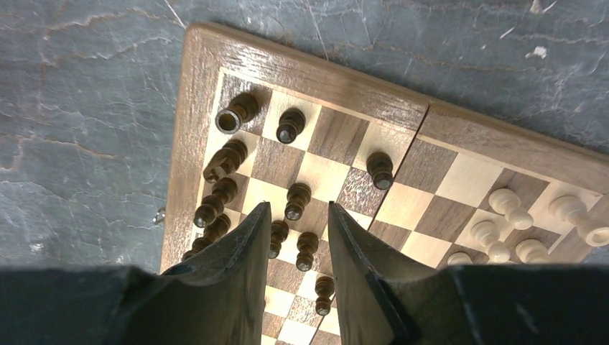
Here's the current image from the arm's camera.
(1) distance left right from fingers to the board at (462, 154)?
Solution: right: 3.8 inches
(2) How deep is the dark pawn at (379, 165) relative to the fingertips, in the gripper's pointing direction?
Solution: about 1.4 inches
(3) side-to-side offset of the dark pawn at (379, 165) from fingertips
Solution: right: 1.8 inches
